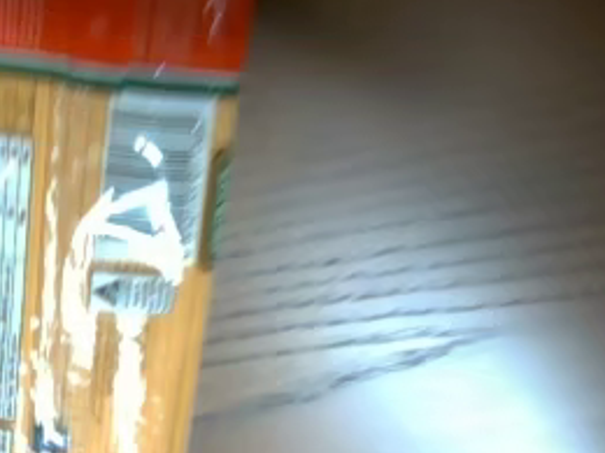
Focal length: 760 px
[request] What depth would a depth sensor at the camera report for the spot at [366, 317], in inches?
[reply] The depth is 9.2 in.
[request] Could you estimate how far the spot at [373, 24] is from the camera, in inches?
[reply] Somewhere near 8.4 in.
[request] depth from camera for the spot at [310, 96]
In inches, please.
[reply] Roughly 8.6 in from the viewpoint.
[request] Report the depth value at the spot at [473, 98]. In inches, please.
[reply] 8.7 in from the camera.
